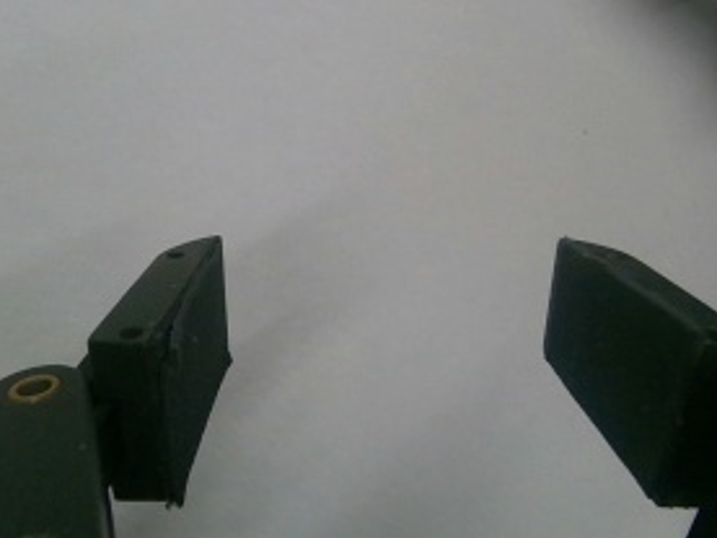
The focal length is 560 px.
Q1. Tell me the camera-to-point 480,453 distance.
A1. About 16.1 centimeters.

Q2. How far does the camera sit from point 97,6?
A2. It's 16.6 centimeters away.

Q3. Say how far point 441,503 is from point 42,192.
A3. My estimate is 13.1 centimeters.

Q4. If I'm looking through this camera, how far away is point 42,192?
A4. Close to 13.7 centimeters.

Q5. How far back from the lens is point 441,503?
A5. Looks like 15.0 centimeters.

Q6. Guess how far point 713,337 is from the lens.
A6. Approximately 7.1 centimeters.

